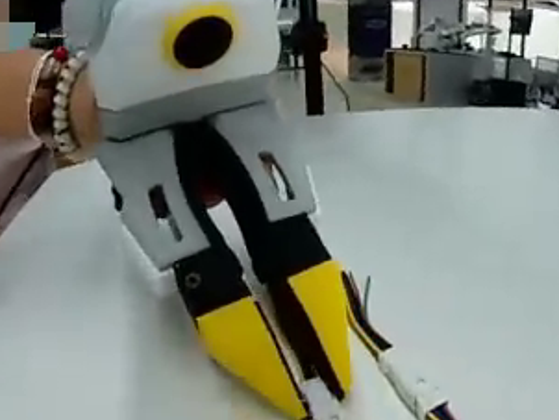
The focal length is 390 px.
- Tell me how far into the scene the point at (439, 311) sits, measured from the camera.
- 6.8 in.
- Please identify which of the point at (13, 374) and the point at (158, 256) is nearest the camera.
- The point at (158, 256).
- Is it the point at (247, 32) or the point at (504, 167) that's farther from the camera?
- The point at (504, 167).
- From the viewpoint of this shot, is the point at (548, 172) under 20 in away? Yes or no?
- Yes.
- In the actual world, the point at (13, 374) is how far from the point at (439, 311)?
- 8.8 in.
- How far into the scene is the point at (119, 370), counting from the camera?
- 6.3 in.
